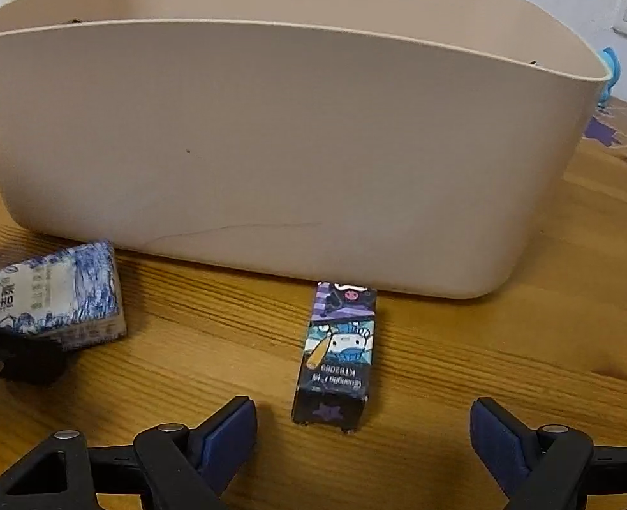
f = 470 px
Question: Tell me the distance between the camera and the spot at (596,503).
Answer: That's 5.0in.

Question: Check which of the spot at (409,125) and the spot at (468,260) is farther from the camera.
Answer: The spot at (468,260) sits farther back.

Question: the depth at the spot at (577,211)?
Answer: It's 11.3in away.

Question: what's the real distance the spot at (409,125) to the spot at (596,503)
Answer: Roughly 5.7in.

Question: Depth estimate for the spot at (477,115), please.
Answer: About 5.5in.

